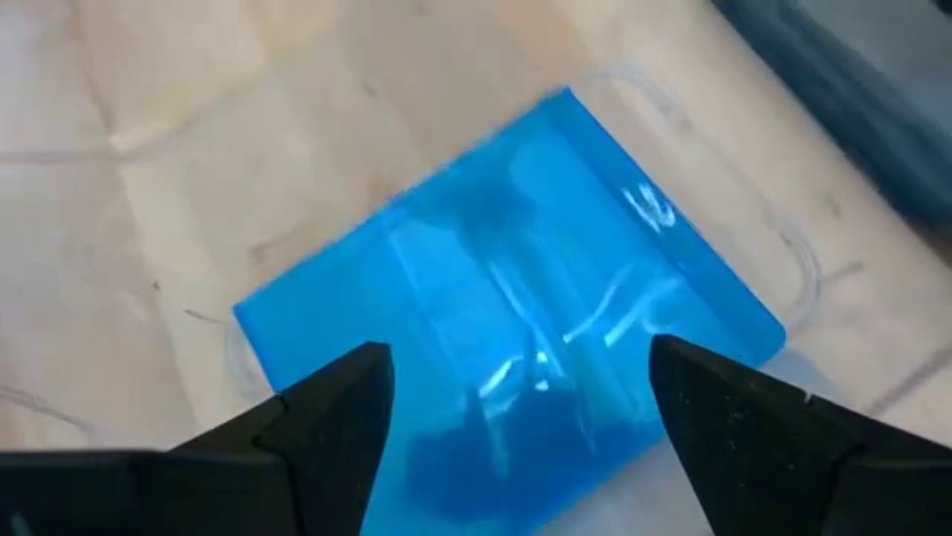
Measured from the fingertips, the blue case at x=506, y=335 is 85 mm away.
